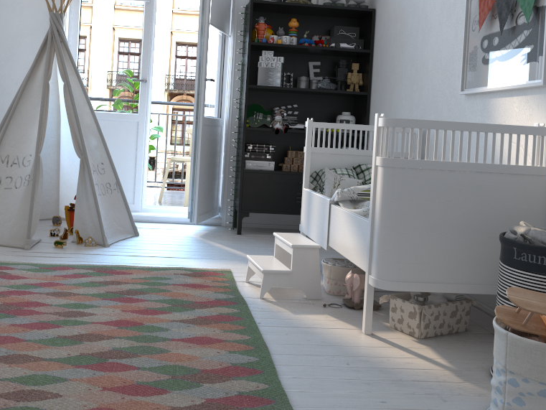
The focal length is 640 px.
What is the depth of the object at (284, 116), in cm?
482.4
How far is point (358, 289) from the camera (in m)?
2.720
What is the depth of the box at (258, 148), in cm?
473.5
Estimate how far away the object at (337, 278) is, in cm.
305.5
